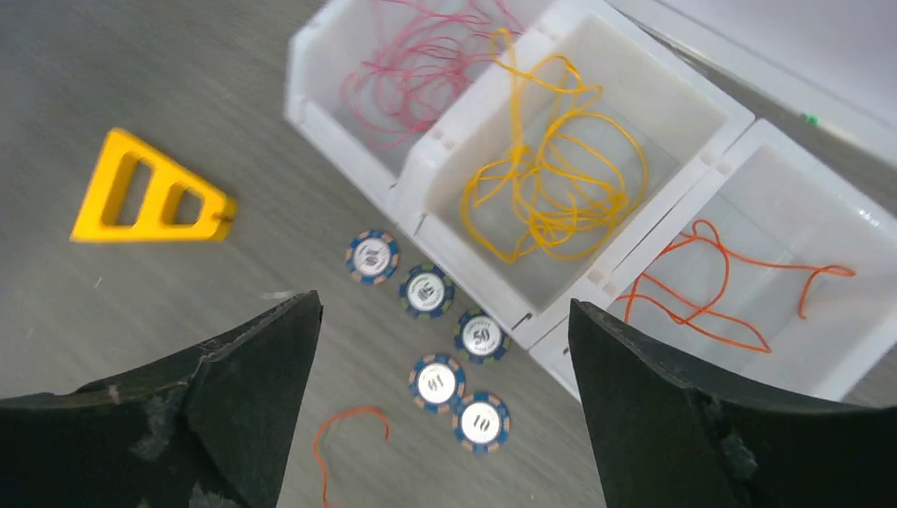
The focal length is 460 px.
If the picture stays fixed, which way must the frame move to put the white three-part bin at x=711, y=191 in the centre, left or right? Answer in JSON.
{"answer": "right"}

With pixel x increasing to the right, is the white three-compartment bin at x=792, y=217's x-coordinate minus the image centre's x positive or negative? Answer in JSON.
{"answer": "positive"}

